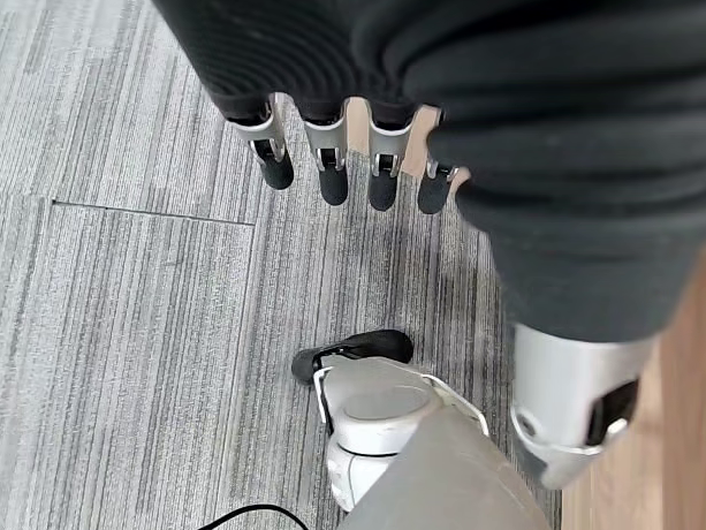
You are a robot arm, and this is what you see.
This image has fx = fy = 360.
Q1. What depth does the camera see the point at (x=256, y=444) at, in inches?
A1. 20.6 inches.

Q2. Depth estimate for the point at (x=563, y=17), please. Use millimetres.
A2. 43 millimetres.

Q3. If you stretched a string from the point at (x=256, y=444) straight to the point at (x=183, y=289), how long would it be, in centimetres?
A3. 26.1 centimetres.

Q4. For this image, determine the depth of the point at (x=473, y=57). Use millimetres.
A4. 50 millimetres.

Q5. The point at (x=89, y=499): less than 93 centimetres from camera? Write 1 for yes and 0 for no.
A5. 1

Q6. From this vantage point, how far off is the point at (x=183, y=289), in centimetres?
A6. 56.2 centimetres.

